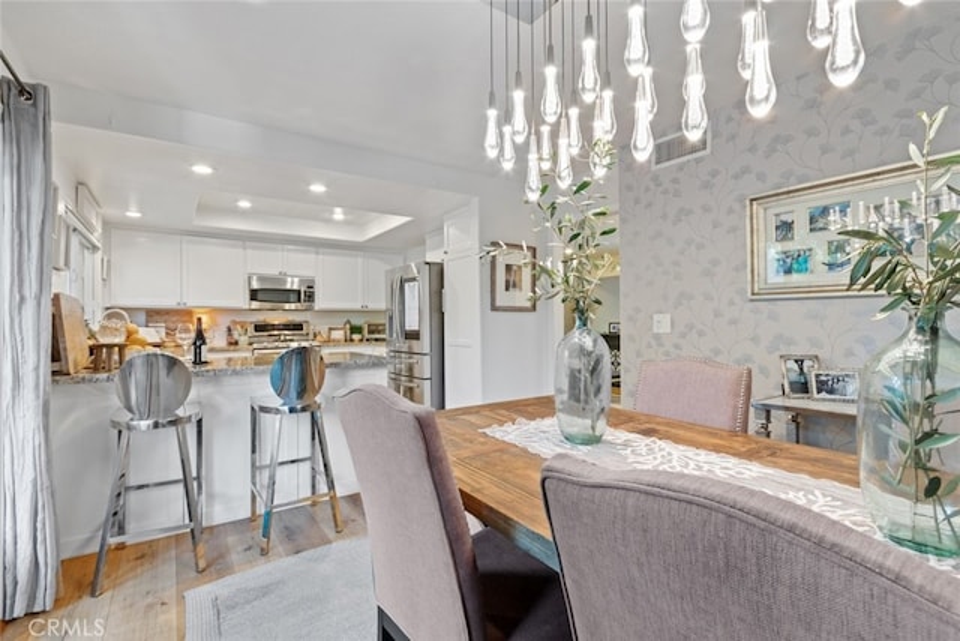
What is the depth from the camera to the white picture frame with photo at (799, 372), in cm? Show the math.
Edges: (799, 354), (799, 397)
Real size parallel to the image plane ≈ 21.3 cm
Apparent size = 397 - 354 = 43 px
Focal length ≈ 440 px
Distance from the camera = focal length · real size / apparent size = 440 · 21.3 / 43 = 218.0 cm
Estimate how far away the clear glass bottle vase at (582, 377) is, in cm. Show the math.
Edges: (580, 310), (580, 444)
Real size parallel to the image plane ≈ 38.3 cm
Apparent size = 444 - 310 = 134 px
Distance from the camera = focal length · real size / apparent size = 440 · 38.3 / 134 = 125.8 cm
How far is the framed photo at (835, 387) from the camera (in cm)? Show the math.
Edges: (811, 384), (859, 386)
Real size parallel to the image plane ≈ 22.3 cm
Apparent size = √((859 - 811)² + (386 - 384)²) = 48 px
Distance from the camera = focal length · real size / apparent size = 440 · 22.3 / 48 = 204.4 cm
